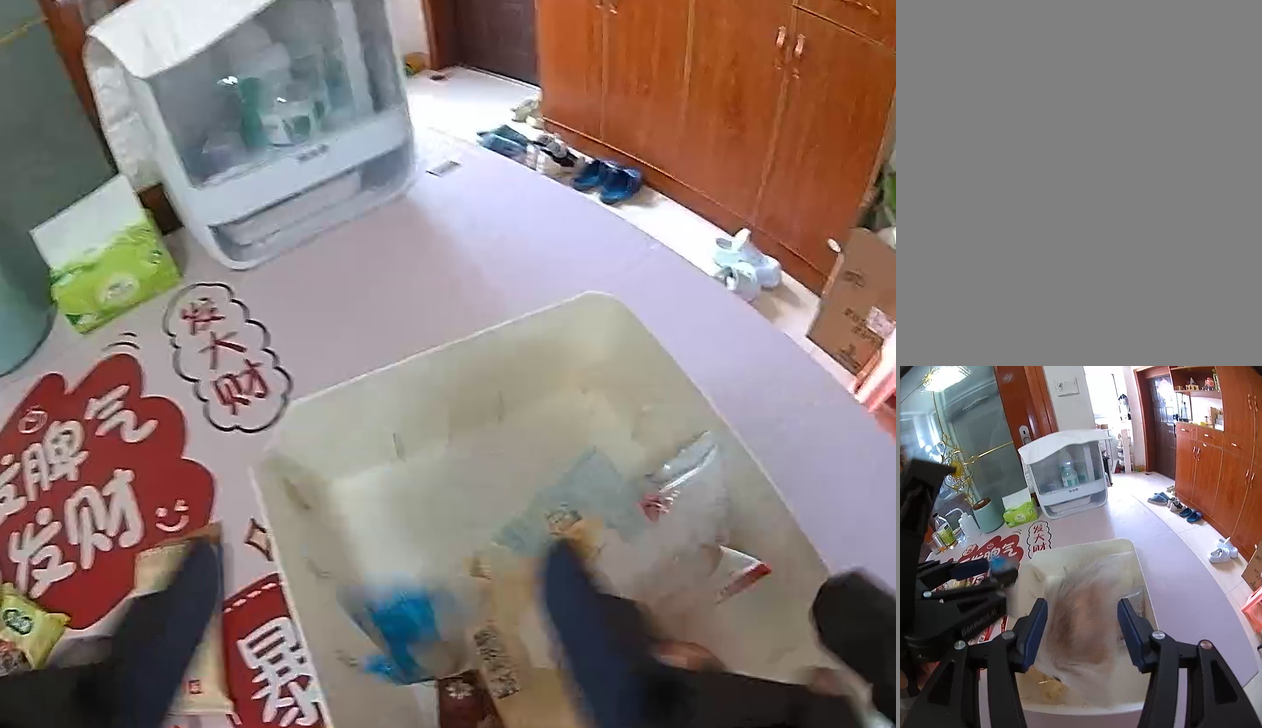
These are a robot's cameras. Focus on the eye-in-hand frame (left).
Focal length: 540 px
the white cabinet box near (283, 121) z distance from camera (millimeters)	445
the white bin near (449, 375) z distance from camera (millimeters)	325
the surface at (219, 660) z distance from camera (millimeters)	263
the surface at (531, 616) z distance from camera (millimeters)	243
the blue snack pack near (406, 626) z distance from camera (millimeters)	277
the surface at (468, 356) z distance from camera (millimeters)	322
